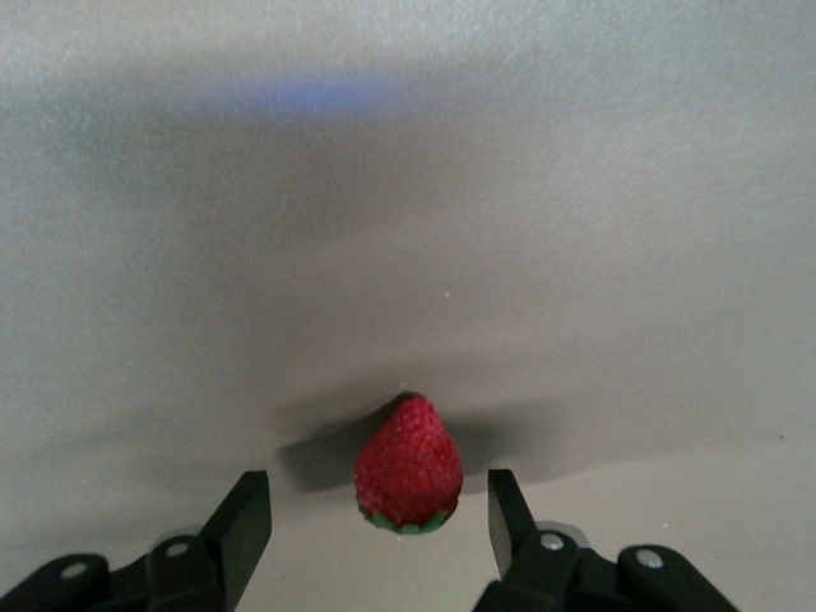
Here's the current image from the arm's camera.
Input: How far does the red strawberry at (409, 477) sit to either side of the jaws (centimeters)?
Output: Right by 1.0 centimeters.
